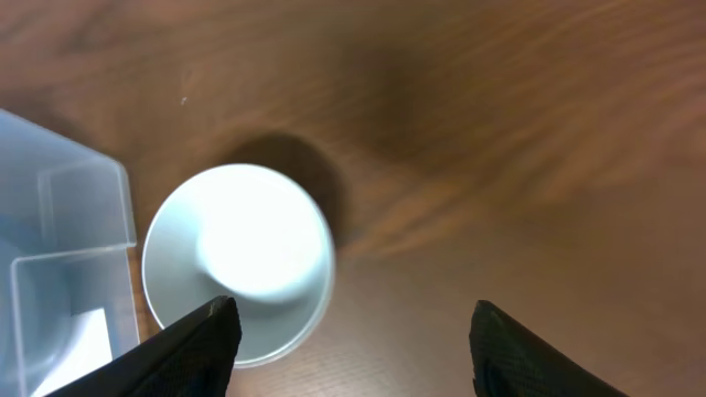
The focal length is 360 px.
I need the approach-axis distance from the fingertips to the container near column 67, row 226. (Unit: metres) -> roughly 0.160 metres
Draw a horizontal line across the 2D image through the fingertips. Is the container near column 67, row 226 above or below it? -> above
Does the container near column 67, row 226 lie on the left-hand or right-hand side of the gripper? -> left
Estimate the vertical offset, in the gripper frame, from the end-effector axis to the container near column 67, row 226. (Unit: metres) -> down: 0.060 metres
